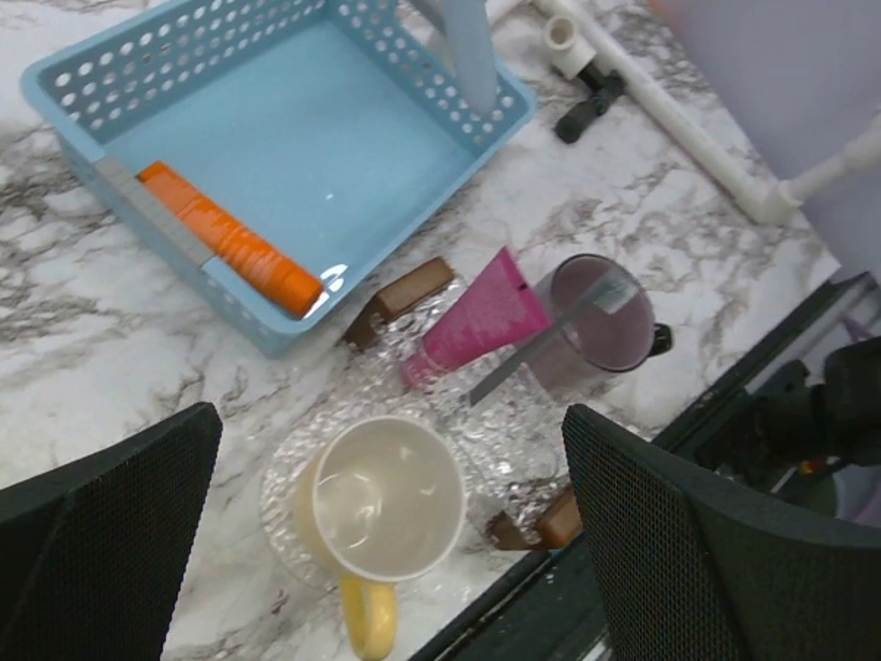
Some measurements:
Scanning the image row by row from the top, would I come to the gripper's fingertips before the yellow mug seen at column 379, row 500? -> Yes.
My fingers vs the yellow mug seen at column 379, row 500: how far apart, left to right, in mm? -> In the left-right direction, the yellow mug seen at column 379, row 500 is displaced from the claw by 18 mm left.
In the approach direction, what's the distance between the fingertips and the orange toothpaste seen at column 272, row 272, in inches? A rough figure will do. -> The along-axis distance from the fingertips to the orange toothpaste seen at column 272, row 272 works out to 8 in.
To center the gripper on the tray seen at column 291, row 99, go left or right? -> The lateral correction needed for the tray seen at column 291, row 99 is to the left.
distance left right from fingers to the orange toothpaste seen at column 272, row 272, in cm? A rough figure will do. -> I need to move sideways to line up with the orange toothpaste seen at column 272, row 272, and the move is 9 cm left.
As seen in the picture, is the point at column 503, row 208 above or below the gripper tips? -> In the picture, the point at column 503, row 208 is above the gripper tips.
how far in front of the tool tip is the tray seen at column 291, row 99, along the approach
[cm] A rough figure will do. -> The fingertips would draw even with the tray seen at column 291, row 99 after a forward move of 37 cm.
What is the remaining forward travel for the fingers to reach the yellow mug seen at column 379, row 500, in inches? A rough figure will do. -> In the gripper's forward direction, the gap from the tips to the yellow mug seen at column 379, row 500 measures 3 in.
